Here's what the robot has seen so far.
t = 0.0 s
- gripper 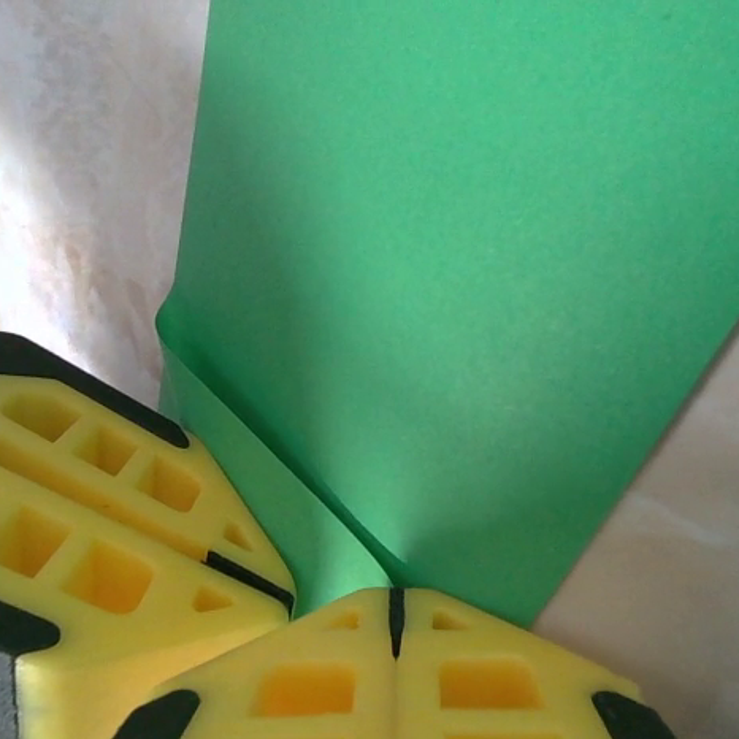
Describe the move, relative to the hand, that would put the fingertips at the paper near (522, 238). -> 14 millimetres right, 57 millimetres up, 3 millimetres forward.
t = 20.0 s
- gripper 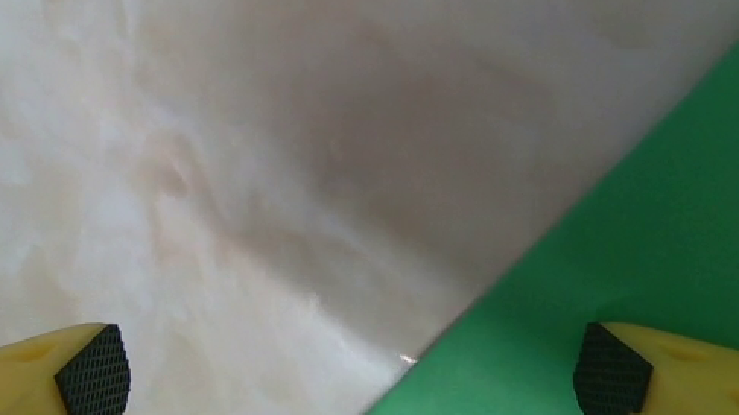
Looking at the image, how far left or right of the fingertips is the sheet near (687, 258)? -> 48 millimetres right.
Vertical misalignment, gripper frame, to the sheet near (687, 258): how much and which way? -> 17 millimetres up.
